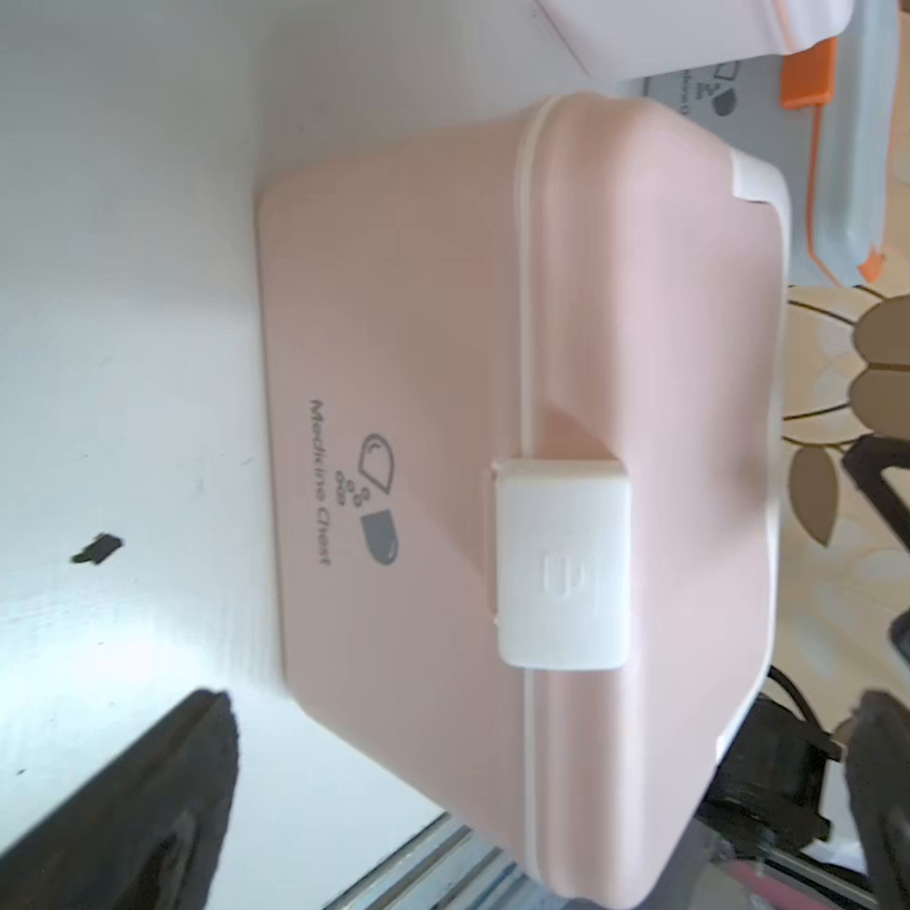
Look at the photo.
The fingertips would come level with the white latch seen at column 560, row 500 after a forward move of 5 cm.
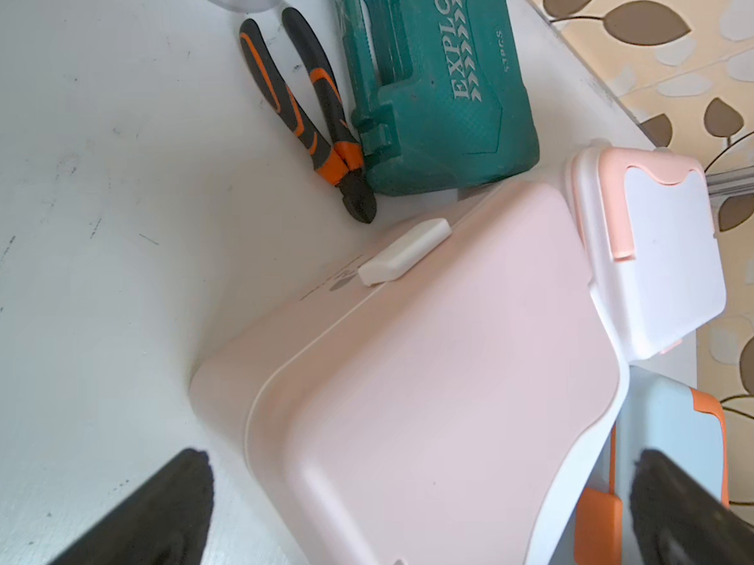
The fingertips would come level with the pliers seen at column 337, row 162 after a forward move of 25 cm.
